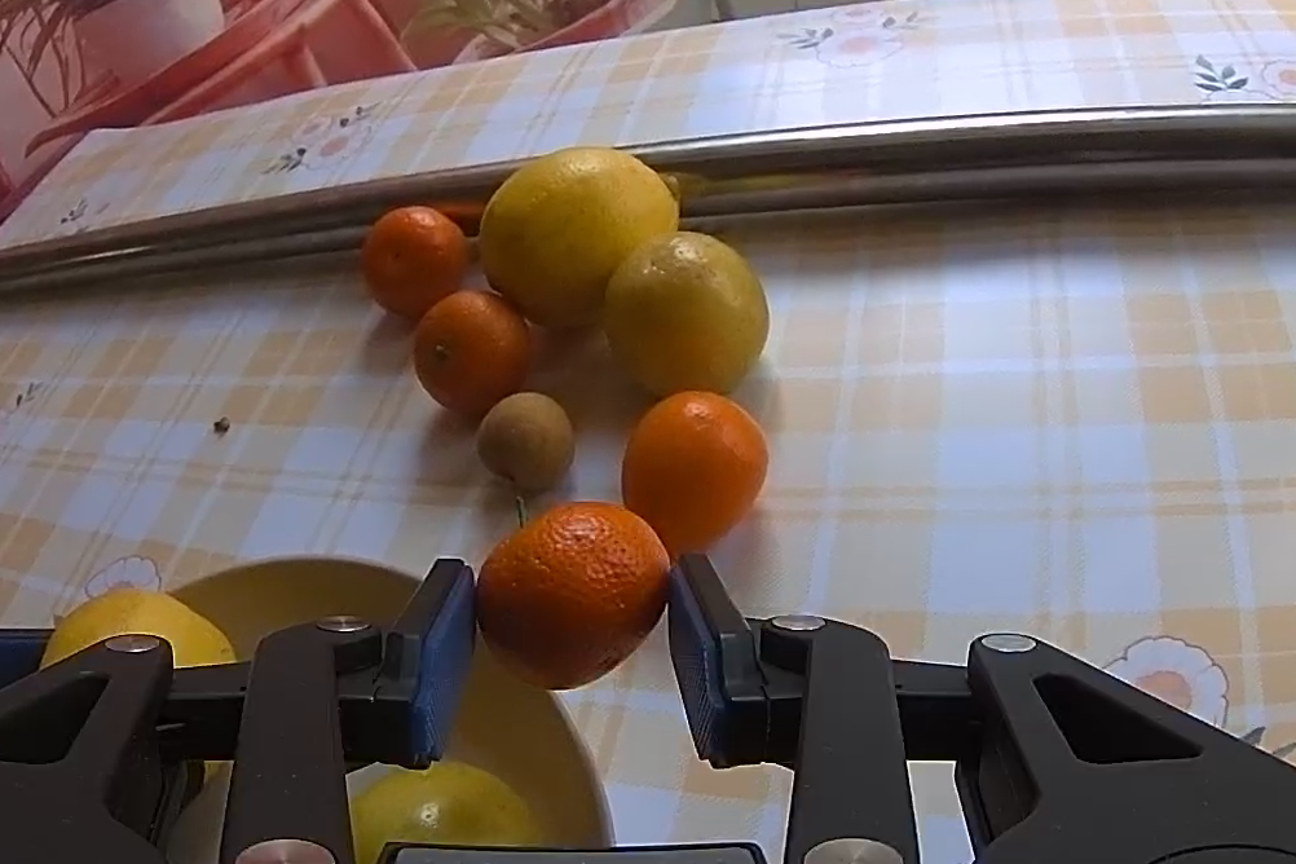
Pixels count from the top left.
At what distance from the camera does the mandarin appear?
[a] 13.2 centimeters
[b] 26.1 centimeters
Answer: a
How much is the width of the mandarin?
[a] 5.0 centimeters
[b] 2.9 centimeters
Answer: b
